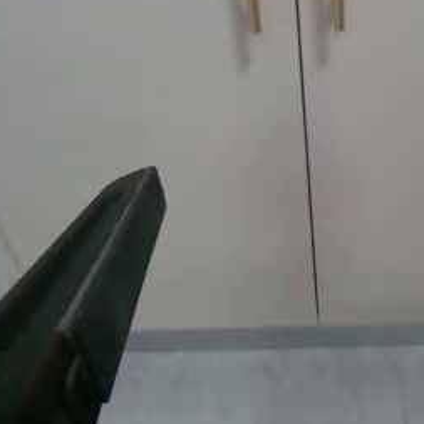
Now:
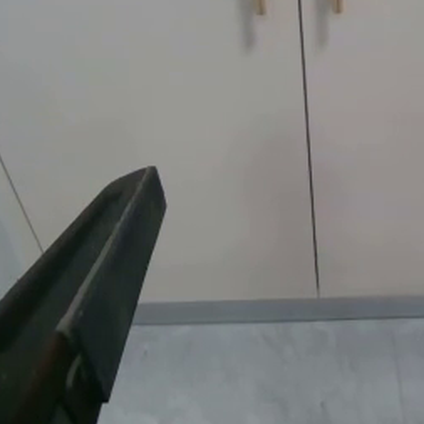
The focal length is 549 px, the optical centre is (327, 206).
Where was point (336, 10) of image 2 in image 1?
[338, 27]
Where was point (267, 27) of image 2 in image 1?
[263, 43]
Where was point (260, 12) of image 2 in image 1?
[255, 30]
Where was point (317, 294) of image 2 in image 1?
[317, 319]
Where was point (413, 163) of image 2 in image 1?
[420, 188]
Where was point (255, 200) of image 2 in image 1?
[251, 226]
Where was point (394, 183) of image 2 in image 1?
[400, 209]
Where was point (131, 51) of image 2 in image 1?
[116, 71]
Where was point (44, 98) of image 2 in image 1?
[22, 120]
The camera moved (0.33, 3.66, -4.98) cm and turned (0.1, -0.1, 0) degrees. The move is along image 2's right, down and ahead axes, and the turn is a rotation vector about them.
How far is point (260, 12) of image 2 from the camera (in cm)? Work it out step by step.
Same point in image 1: (255, 30)
Lens distortion: small
Without the rotation = (255, 30) rotated by (-0.1, 0.1, 0) degrees = (256, 31)
Parallax in y = 31 - 12 = 19 px
Pixels from centre = 31 - 206 = -175 px
Depth = (focal length * move down - pixels from centre * move ahead) / parallax = (549 * 3.66 - (-175) * (-4.98)) / 19 = (2009.34 - 871.5) / 19 = 1137.84 / 19 = 59.9 cm
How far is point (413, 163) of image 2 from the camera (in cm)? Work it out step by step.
Same point in image 1: (420, 188)
Lens distortion: small
Without the rotation = (420, 188) rotated by (-0.1, 0.1, 0) degrees = (421, 189)
Parallax in y = 189 - 163 = 26 px
Pixels from centre = 189 - 206 = -17 px
Depth = (focal length * move down - pixels from centre * move ahead) / parallax = (549 * 3.66 - (-17) * (-4.98)) / 26 = (2009.34 - 84.66) / 26 = 1924.68 / 26 = 74.0 cm
